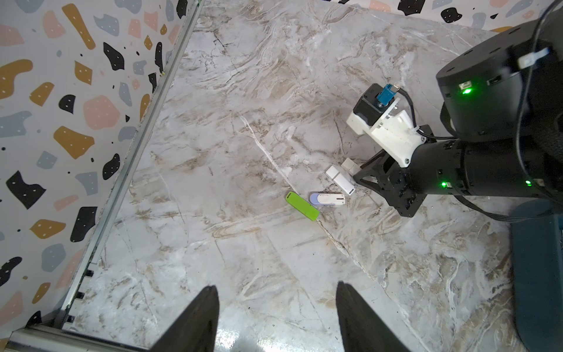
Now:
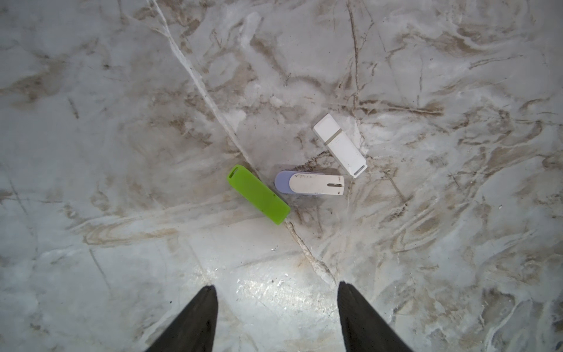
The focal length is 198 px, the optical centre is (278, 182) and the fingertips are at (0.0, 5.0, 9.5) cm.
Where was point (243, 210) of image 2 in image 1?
[294, 215]
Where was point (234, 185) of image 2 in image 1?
[289, 202]
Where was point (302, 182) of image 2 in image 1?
[323, 197]
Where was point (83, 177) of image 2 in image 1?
[213, 203]
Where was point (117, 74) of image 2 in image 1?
[231, 155]
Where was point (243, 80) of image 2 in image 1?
[289, 153]
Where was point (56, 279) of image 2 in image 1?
[196, 258]
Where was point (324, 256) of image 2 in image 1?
[340, 238]
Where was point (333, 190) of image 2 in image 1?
[339, 201]
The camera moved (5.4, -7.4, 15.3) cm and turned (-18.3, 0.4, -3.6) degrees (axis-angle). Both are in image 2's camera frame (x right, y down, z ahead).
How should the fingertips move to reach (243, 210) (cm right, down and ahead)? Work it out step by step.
Match in image 1: (294, 215)
Lens distortion: small
Without the rotation = (294, 215) rotated by (18.3, -0.4, 3.6) degrees = (292, 152)
Shift in y = 152 - 210 = -58 px
Pixels from centre = 152 - 182 = -30 px
Depth = (focal length · move down - pixels from centre · move ahead) / shift = (198 · (-7.4) - (-30) · 15.3) / (-58) = (-1465.2 - (-459)) / (-58) = -1006.2 / (-58) = 17.3 cm
Right of the camera ≈ -3.1 cm
Down from the camera ≈ 2.3 cm
From the fingertips = (right, down, depth) - fingertips = (-3.1, 2.3, 17.3) - (0.0, 5.0, 9.5) = (-3.1, -2.7, 7.8) cm
Would the fingertips close on that exact spot? no
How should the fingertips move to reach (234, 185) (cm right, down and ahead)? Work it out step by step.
Match in image 1: (289, 202)
Lens distortion: small
Without the rotation = (289, 202) rotated by (18.3, -0.4, 3.6) degrees = (289, 139)
Shift in x = 289 - 234 = 55 px
Pixels from centre = 289 - 278 = 11 px
Depth = (focal length · move right - pixels from centre · move ahead) / shift = (198 · 5.4 - 11 · 15.3) / 55 = (1069.2 - 168.3) / 55 = 900.9 / 55 = 16.4 cm
Right of the camera = (x - centre x) · depth / focal length = (234 - 278) · 16.4 / 198 = -3.6 cm
Down from the camera = (y - centre y) · depth / focal length = (185 - 182) · 16.4 / 198 = 0.2 cm
From the fingertips = (right, down, depth) - fingertips = (-3.6, 0.2, 16.4) - (0.0, 5.0, 9.5) = (-3.6, -4.8, 6.9) cm
Would the fingertips close on that exact spot? no
